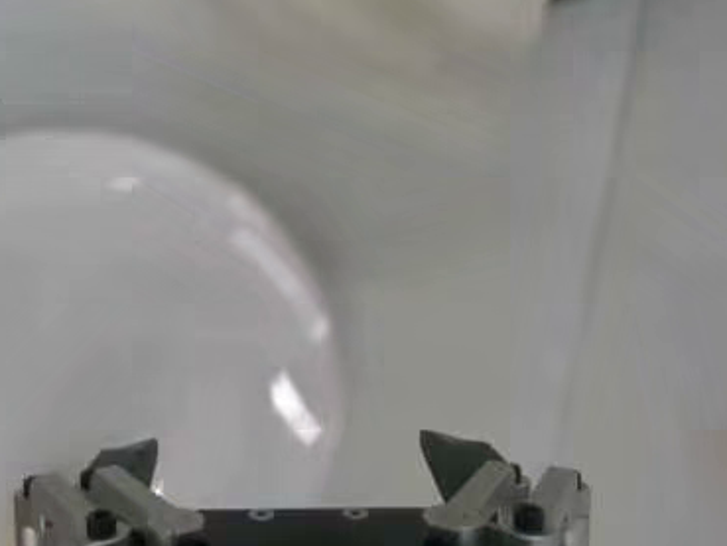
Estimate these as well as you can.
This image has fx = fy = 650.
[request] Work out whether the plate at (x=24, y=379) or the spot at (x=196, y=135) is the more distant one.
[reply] That would be the spot at (x=196, y=135).
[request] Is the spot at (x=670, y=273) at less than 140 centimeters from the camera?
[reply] Yes
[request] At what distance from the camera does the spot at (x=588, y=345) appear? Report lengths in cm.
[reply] 54.6 centimeters or so.
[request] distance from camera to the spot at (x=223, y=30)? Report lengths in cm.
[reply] Somewhere near 40.1 centimeters.
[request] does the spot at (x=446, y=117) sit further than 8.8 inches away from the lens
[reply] Yes
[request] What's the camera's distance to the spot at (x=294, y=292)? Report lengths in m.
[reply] Roughly 0.403 meters from the viewpoint.
